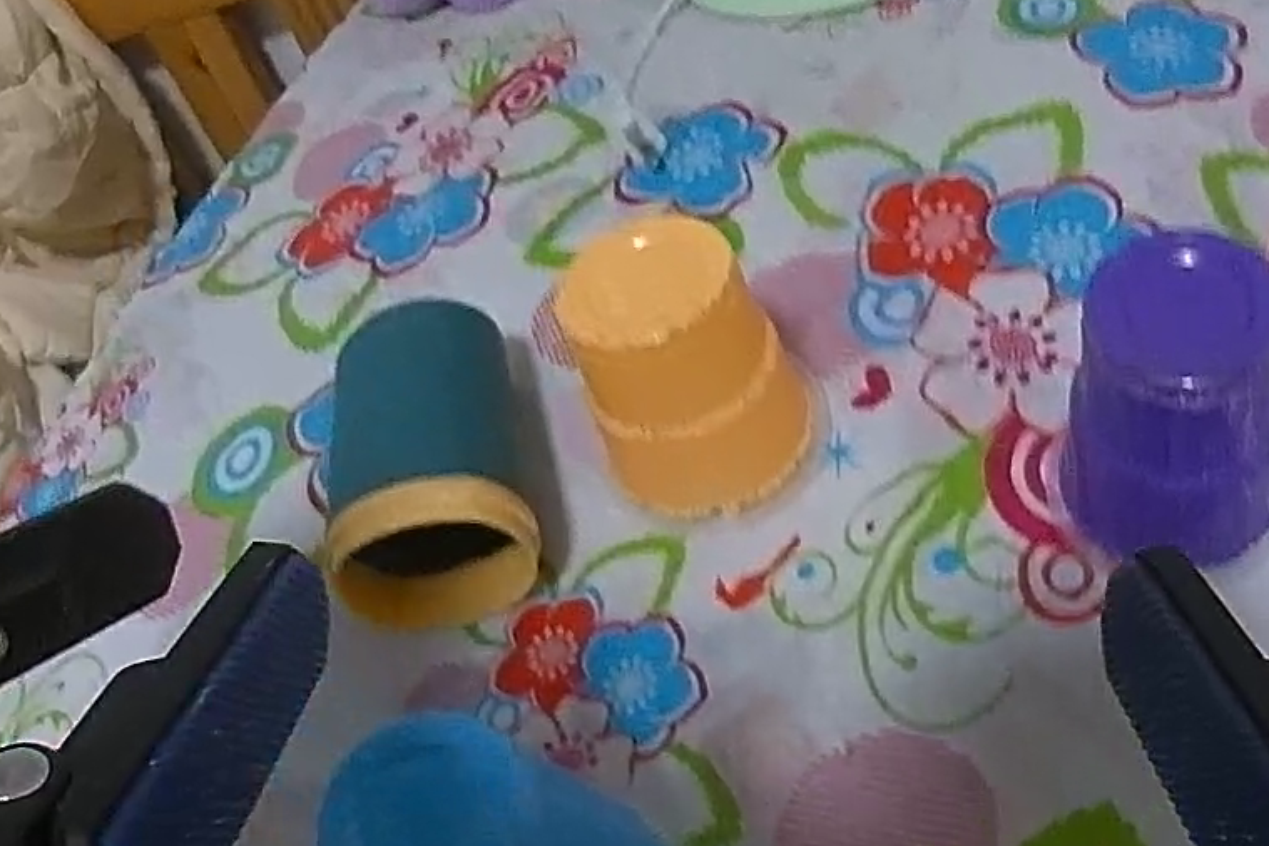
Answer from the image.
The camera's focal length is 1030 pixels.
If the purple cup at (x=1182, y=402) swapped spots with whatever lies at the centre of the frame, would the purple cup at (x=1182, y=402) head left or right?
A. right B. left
B. left
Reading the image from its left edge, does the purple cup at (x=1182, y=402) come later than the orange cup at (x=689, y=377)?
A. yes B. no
A. yes
